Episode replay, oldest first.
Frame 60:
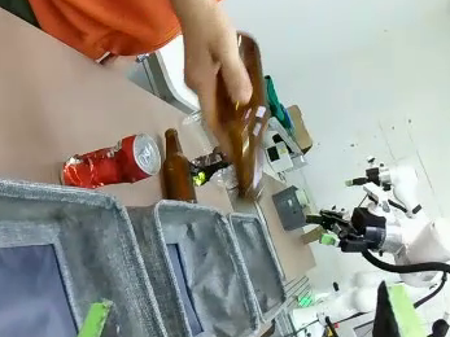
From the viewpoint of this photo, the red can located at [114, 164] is 21.2in away.
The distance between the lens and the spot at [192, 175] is 39.9in.
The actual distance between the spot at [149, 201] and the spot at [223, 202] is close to 17.3in.
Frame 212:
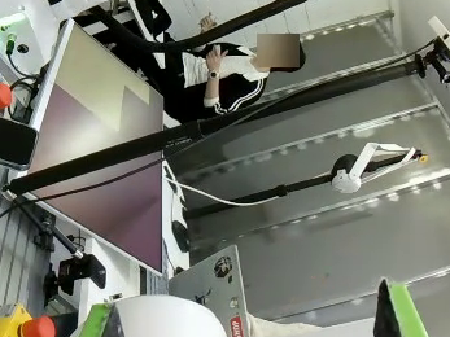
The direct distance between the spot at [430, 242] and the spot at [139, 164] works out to 88.9in.
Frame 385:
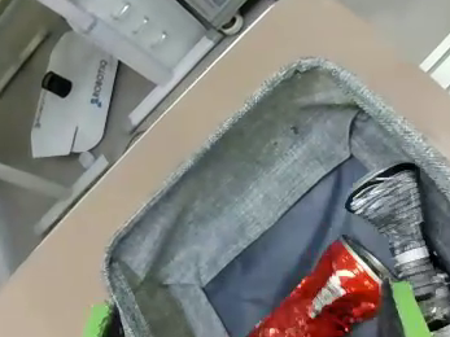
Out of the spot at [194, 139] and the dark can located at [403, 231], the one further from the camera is the spot at [194, 139].
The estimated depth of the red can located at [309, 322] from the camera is 11.2in.
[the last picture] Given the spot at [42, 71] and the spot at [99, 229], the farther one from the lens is the spot at [42, 71].
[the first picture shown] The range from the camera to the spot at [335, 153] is 140.3in.
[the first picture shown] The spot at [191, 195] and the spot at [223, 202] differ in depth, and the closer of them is the spot at [191, 195].
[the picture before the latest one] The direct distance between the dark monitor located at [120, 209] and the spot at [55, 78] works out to 12.3in.
